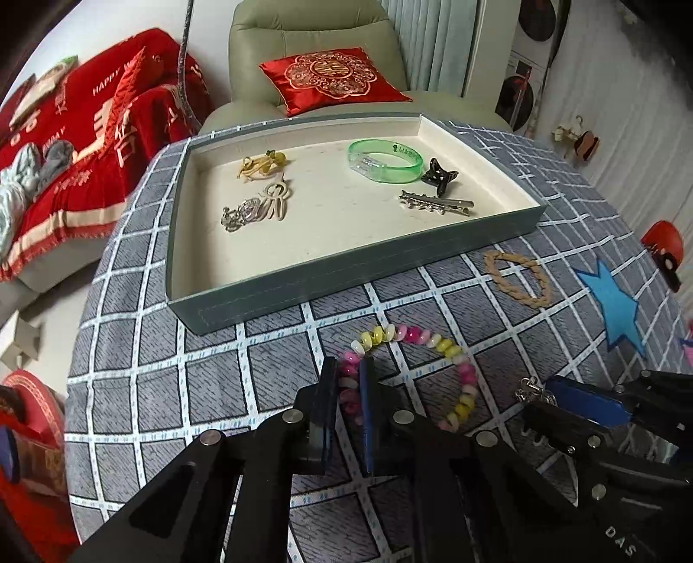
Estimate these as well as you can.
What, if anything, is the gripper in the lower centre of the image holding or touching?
The gripper's jaws are at the beaded bracelet, but it is not clear whether they are gripping it.
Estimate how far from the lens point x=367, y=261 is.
I'd estimate 0.141 m.
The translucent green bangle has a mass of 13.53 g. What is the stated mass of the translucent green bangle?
13.53 g
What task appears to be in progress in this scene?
Sorting jewellery and hair accessories
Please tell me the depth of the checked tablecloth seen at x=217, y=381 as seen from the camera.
The depth is 0.121 m.
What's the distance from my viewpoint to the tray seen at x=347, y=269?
0.140 m from the camera.
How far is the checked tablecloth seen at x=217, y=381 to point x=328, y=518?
Looks like 0.086 m.
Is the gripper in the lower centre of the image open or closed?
The gripper is nearly closed, with only a narrow gap between its jaws.
